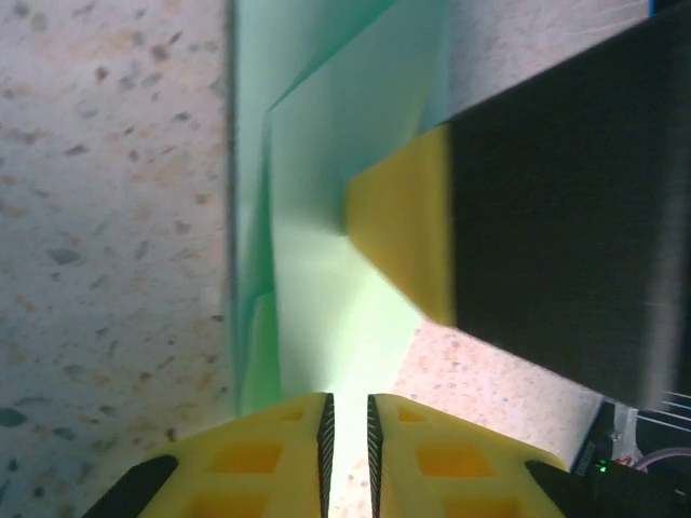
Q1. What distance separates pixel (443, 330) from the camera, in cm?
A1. 17 cm

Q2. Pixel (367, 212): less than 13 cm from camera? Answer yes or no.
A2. yes

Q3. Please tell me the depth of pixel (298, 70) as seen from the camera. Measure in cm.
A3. 10 cm

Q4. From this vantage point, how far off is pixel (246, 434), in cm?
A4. 7 cm

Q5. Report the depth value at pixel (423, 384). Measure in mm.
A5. 161 mm

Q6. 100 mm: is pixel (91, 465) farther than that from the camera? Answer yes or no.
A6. no

